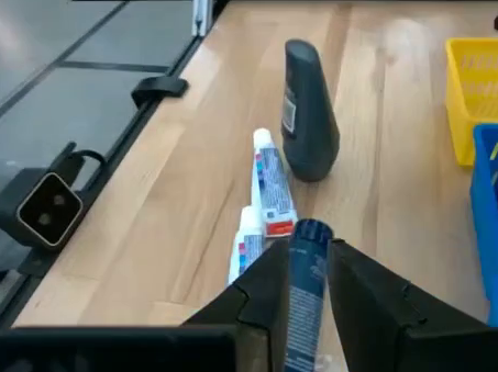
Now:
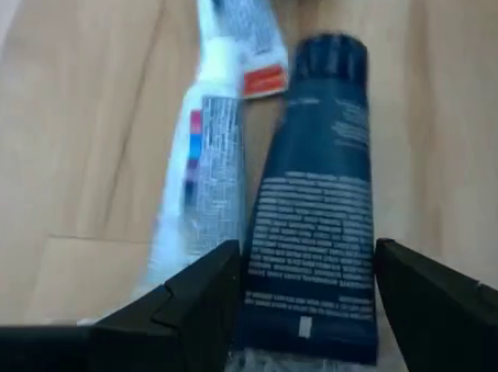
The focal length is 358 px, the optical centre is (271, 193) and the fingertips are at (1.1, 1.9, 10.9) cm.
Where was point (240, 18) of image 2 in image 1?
[273, 194]
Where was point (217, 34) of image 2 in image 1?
[259, 202]
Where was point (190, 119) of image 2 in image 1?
[238, 247]
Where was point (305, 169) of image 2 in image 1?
[296, 286]
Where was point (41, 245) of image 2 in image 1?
[151, 304]
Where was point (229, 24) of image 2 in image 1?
[266, 197]
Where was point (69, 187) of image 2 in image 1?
[170, 275]
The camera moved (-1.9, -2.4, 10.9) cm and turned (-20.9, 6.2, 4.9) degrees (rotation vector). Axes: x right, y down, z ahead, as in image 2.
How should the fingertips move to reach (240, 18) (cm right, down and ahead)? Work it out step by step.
Same point in image 1: (273, 194)
Lens distortion: small
Corrected for the turn = (273, 194) rotated by (20.9, -6.2, -4.9) degrees = (227, 59)
Shift in y = 59 - 18 = 41 px
Pixels from centre = 59 - 193 = -134 px
Depth = (focal length · move down - pixels from centre · move ahead) / shift = (358 · (-2.4) - (-134) · 10.9) / 41 = (-859.2 - (-1460.6)) / 41 = 601.4 / 41 = 14.7 cm
Right of the camera = (x - centre x) · depth / focal length = (240 - 271) · 14.7 / 358 = -1.3 cm
Down from the camera = (y - centre y) · depth / focal length = (18 - 193) · 14.7 / 358 = -7.2 cm
Offset = (right, down, depth) - fingertips = (-1.3, -7.2, 14.7) - (1.1, 1.9, 10.9) = (-2.4, -9.1, 3.8) cm
Would the fingertips close on that exact spot? no
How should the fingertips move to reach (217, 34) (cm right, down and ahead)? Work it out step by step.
Same point in image 1: (259, 202)
Lens distortion: small
Corrected for the turn = (259, 202) rotated by (20.9, -6.2, -4.9) degrees = (213, 69)
Shift in y = 69 - 34 = 35 px
Pixels from centre = 69 - 193 = -124 px
Depth = (focal length · move down - pixels from centre · move ahead) / shift = (358 · (-2.4) - (-124) · 10.9) / 35 = (-859.2 - (-1351.6)) / 35 = 492.4 / 35 = 14.1 cm
Right of the camera = (x - centre x) · depth / focal length = (217 - 271) · 14.1 / 358 = -2.1 cm
Down from the camera = (y - centre y) · depth / focal length = (34 - 193) · 14.1 / 358 = -6.3 cm
Offset = (right, down, depth) - fingertips = (-2.1, -6.3, 14.1) - (1.1, 1.9, 10.9) = (-3.2, -8.2, 3.2) cm
Would the fingertips close on that exact spot? no
